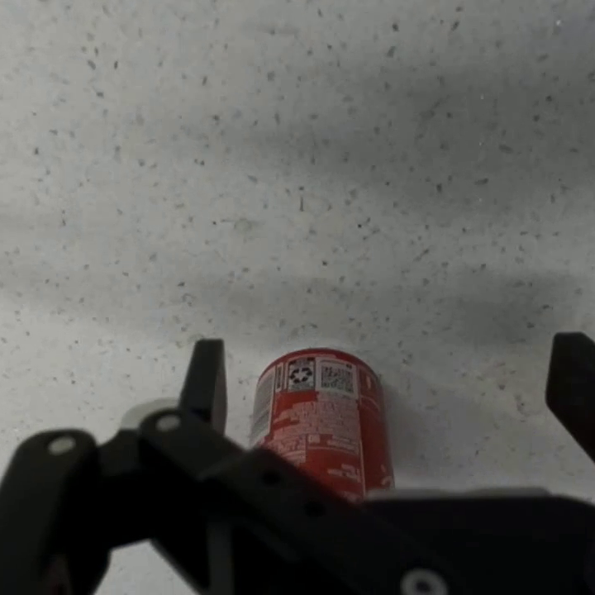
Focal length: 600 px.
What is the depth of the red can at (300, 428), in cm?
24.0
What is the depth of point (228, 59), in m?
0.199
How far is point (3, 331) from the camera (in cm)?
26.7
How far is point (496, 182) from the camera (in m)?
0.217
